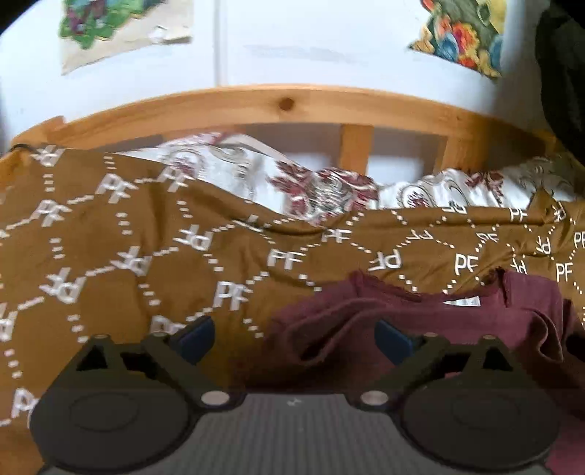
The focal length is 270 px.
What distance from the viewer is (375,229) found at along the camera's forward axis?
303 millimetres

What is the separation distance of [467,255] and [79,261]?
382mm

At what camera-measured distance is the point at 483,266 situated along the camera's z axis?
0.25 m

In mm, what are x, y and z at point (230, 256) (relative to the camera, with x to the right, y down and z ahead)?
(-66, 3, 267)

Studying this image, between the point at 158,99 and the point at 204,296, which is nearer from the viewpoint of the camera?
the point at 204,296

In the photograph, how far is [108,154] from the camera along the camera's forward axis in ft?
0.74

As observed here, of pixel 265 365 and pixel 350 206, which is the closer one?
pixel 265 365

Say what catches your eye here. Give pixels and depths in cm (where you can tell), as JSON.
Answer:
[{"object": "small white label", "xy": [461, 301], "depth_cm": 22.9}, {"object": "maroon garment", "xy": [431, 329]}, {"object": "brown bedspread", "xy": [121, 263], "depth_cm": 20.2}]

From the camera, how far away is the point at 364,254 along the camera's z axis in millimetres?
271

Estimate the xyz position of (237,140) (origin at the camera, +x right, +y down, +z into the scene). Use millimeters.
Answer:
(-82, -158, 351)

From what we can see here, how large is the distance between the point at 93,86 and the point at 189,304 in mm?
428

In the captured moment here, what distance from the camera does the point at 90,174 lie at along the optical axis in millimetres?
205

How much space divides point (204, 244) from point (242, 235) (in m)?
0.04

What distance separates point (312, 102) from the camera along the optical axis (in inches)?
13.26

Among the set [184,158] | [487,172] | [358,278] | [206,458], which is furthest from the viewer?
[487,172]

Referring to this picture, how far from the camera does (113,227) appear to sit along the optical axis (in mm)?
209

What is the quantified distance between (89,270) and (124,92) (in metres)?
0.34

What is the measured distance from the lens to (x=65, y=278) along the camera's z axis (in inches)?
6.32
